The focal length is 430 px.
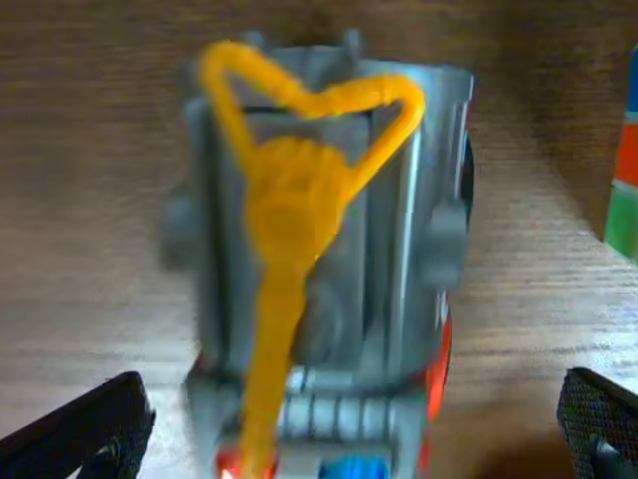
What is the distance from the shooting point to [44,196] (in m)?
0.142

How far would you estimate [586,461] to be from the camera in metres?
0.080

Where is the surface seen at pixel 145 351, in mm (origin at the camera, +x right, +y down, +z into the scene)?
(-60, 39, 156)

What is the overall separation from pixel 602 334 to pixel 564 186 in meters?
0.051

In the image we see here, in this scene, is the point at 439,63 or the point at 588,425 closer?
the point at 588,425

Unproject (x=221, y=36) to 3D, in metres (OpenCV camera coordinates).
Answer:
(-0.026, -0.054, 0.119)

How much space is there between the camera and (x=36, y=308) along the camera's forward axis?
0.156 meters

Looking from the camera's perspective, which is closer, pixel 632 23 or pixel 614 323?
pixel 632 23

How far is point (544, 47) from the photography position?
107 mm

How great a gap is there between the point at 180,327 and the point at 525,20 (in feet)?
0.456

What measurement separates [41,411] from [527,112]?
7.80 inches

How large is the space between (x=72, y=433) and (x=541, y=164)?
12.3 centimetres

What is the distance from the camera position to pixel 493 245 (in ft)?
0.410

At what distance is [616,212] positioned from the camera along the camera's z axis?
0.368 feet

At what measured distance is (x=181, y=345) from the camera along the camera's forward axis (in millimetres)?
153

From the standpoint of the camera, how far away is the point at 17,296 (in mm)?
156

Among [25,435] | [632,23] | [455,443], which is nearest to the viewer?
[25,435]
